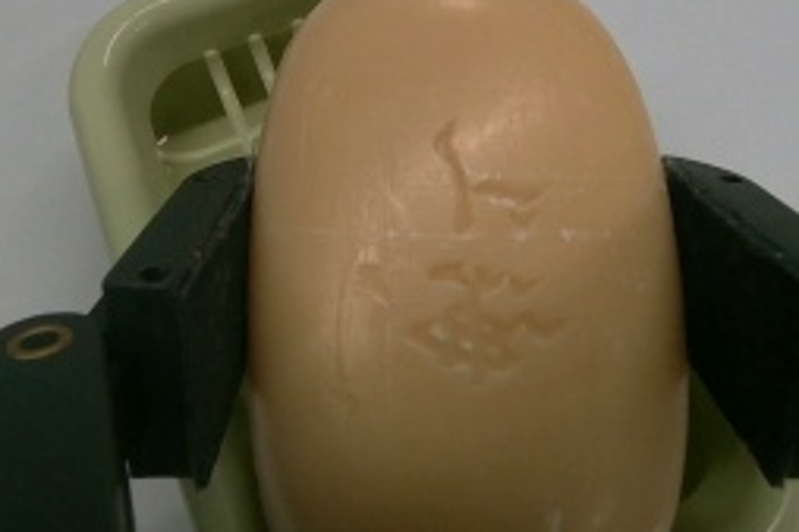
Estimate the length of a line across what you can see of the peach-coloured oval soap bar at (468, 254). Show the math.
Actual span ≈ 5.2 cm
Opposite edges: (253, 254), (674, 254)
Span in the image = 674 − 253 = 421 px
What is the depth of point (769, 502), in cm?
7.8
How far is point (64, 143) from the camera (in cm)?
14.5
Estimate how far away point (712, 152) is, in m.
0.147
